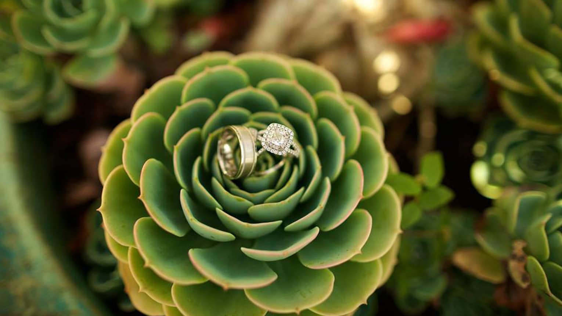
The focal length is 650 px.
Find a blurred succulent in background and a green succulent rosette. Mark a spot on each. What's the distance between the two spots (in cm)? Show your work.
Blurred succulent in background: at (103, 264), depth ≈ 29.4 cm
Green succulent rosette: at (457, 80), depth ≈ 34.4 cm
Gap in the image plane ≈ 19.7 cm
Depth gap = 34.4 - 29.4 = 5.0 cm
Straight-line distance = √(gap in the image plane² + depth gap²) = √(19.7² + 5.0²) = 20.3 cm
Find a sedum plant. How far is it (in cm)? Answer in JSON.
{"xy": [421, 188], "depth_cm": 28.3}
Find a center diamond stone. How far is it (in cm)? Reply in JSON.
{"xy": [277, 138], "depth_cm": 25.5}
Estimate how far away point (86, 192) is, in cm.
33.8
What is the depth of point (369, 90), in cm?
37.3
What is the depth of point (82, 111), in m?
0.358
